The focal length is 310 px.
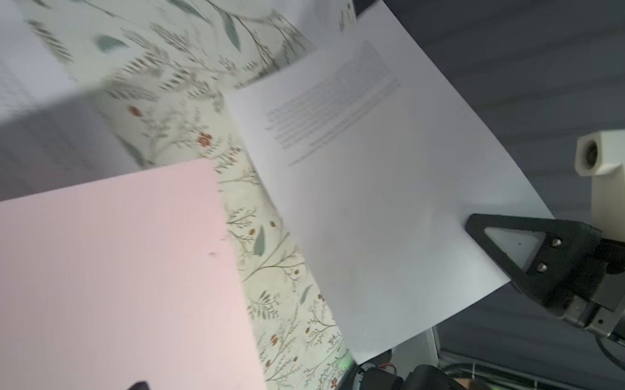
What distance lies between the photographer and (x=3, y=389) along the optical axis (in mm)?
137

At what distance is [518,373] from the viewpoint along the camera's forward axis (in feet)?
2.220

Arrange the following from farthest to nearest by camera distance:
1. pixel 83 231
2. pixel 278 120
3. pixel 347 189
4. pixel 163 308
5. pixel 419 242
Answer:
1. pixel 278 120
2. pixel 347 189
3. pixel 419 242
4. pixel 163 308
5. pixel 83 231

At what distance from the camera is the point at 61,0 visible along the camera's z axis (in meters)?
0.231

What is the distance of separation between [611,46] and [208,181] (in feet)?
1.716

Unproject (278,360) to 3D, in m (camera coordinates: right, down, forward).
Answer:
(-0.041, 0.190, 0.370)

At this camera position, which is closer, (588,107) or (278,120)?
(278,120)

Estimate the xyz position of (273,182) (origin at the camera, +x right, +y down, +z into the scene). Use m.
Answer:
(-0.042, -0.011, 0.340)

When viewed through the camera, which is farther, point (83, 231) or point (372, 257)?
point (372, 257)

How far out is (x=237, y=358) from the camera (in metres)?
0.223

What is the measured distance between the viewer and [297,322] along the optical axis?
0.398 metres

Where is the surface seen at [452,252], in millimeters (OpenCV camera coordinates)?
(126, 50, 285)

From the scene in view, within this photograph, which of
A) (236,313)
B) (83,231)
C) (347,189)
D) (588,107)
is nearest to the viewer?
(83,231)

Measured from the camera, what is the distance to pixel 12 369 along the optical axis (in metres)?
0.140

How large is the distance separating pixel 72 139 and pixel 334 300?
0.248m

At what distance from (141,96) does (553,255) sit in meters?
0.357

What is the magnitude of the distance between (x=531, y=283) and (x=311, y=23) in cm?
38.3

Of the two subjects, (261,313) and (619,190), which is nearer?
(619,190)

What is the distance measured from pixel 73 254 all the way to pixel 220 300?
9.2cm

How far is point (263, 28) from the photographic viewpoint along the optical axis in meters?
0.376

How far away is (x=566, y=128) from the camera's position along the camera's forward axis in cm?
47.5

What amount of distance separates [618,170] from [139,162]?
37.6 cm

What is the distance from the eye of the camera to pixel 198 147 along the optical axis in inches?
12.06
